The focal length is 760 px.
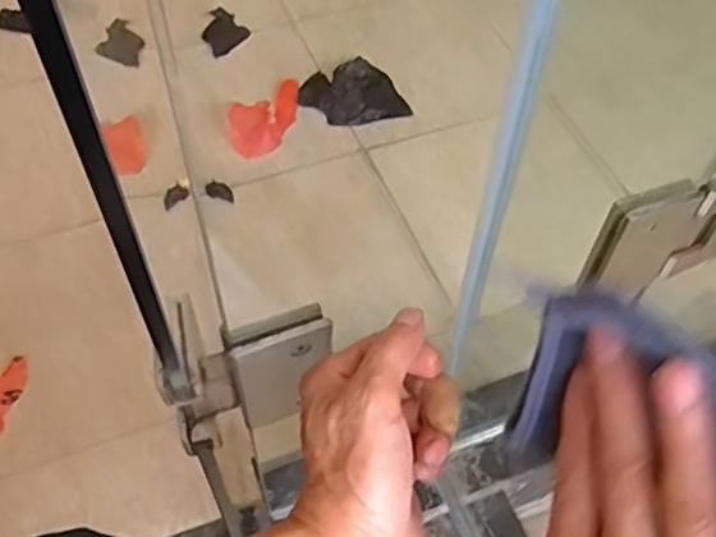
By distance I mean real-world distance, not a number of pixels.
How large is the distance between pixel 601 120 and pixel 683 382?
813 millimetres

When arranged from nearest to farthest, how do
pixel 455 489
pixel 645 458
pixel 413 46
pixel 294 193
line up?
pixel 645 458 → pixel 455 489 → pixel 294 193 → pixel 413 46

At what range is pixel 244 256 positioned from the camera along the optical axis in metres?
0.925

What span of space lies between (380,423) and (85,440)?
0.561 metres

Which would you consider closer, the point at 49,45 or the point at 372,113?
the point at 49,45

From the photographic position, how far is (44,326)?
861 mm

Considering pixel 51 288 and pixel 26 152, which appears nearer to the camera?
pixel 51 288

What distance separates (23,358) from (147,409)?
0.155m

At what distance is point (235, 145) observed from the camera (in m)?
1.003

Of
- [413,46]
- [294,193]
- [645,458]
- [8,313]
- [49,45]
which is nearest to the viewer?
[49,45]

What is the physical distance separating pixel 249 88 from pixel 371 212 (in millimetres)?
269

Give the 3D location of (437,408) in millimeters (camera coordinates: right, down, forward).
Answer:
(37, 65, 353)

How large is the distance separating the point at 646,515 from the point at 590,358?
6.0 centimetres

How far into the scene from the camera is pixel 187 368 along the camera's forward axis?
38.1 centimetres

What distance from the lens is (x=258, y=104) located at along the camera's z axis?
3.450ft

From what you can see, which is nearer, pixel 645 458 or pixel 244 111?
pixel 645 458

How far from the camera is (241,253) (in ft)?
3.035

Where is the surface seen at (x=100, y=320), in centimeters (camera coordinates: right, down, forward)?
(-29.6, 5.9, 86.8)

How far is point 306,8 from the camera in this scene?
3.816ft

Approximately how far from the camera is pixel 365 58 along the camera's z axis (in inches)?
43.30

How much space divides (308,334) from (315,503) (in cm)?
10.1

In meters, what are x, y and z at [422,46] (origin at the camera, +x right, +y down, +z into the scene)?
(0.094, -0.324, 1.105)

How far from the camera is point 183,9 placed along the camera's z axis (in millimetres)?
1196
